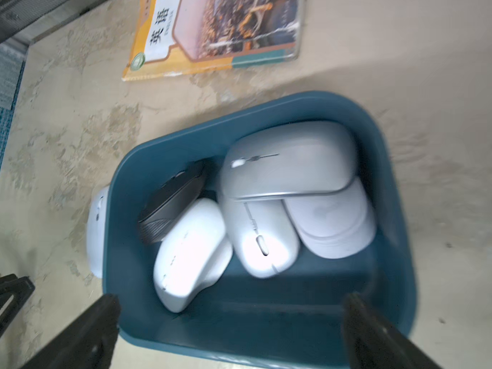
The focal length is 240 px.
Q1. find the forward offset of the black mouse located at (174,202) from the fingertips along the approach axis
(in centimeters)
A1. 13.4

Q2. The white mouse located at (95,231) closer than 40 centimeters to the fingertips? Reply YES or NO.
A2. YES

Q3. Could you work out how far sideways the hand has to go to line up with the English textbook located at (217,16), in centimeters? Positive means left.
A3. +1.9

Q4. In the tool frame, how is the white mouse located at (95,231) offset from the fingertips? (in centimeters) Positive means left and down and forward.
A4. +17.6, +11.4, +18.3

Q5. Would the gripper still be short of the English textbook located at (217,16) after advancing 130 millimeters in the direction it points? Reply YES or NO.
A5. YES

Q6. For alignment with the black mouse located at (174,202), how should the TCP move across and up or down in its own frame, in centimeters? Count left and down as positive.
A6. +5.6, +4.1

